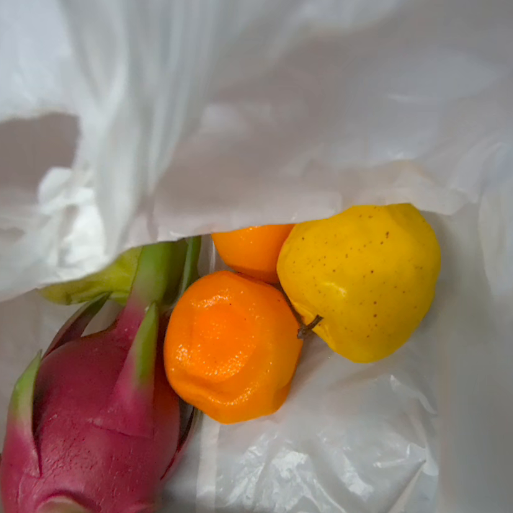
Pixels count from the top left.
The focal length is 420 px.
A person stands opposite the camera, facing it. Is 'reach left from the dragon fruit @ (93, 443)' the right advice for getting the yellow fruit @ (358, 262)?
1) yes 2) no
1) yes
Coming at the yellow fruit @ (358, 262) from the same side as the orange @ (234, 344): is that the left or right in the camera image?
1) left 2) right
1) left
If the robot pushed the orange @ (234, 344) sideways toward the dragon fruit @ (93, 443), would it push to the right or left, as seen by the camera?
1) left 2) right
1) left
